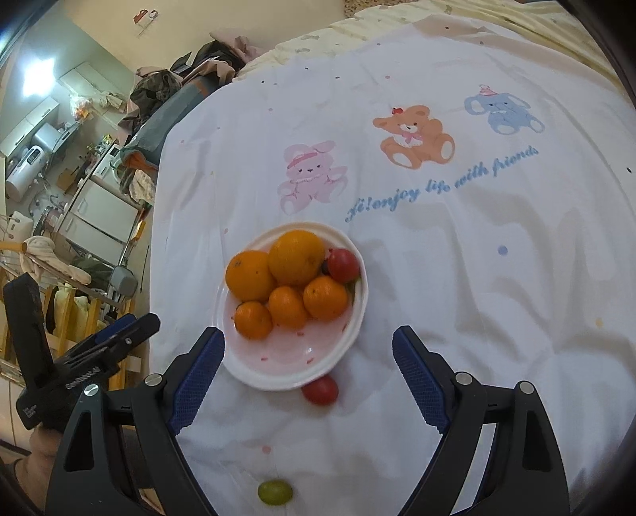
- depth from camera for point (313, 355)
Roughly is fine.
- 9 inches
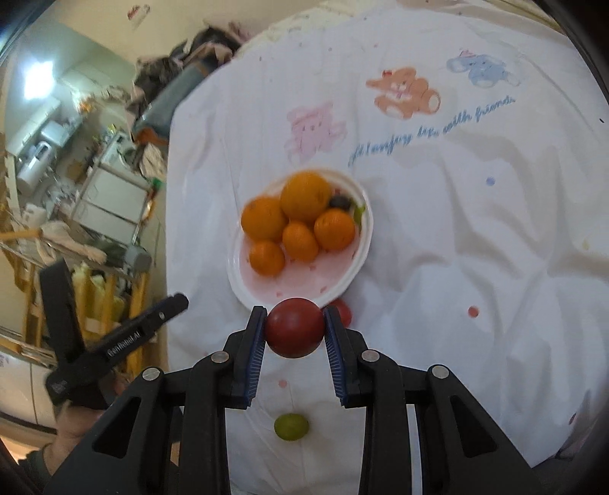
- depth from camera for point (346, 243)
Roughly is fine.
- 9 inches
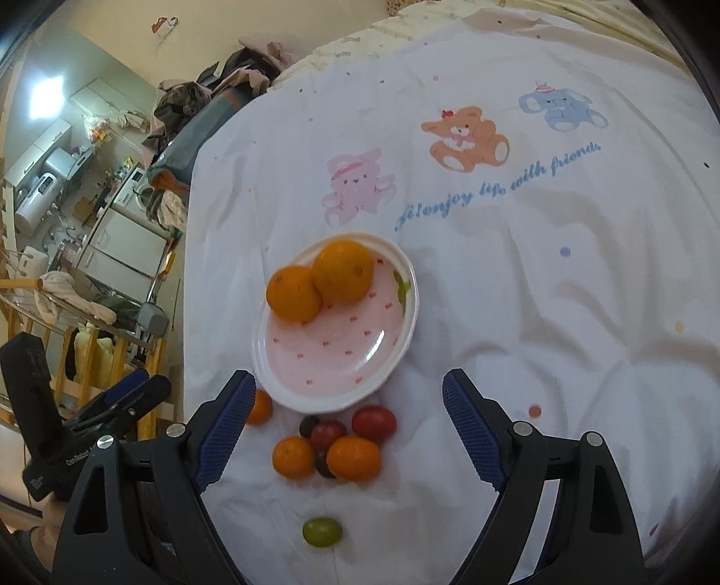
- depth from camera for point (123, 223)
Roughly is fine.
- 74 inches
